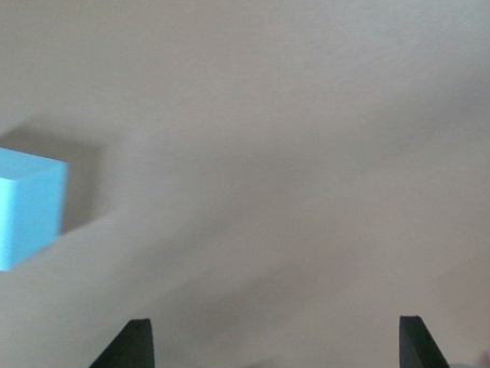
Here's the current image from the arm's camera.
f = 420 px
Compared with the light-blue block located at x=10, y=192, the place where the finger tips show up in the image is lower.
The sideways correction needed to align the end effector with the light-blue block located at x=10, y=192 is 163 millimeters to the left.
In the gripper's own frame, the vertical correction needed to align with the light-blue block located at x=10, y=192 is 38 millimeters up.
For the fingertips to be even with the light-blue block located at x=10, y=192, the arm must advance 89 millimeters.
